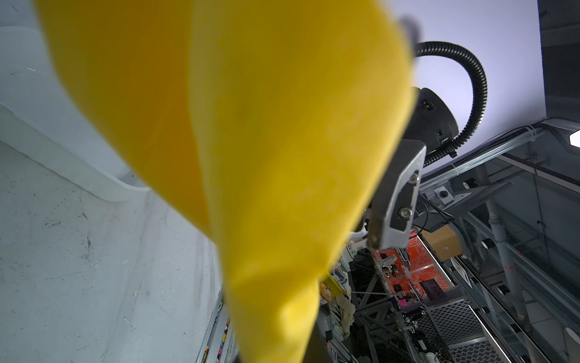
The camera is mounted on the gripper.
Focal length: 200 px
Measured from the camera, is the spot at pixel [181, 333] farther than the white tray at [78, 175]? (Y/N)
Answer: Y
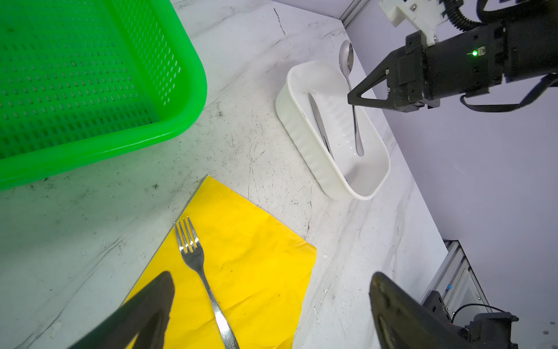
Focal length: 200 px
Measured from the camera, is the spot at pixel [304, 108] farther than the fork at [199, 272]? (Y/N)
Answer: Y
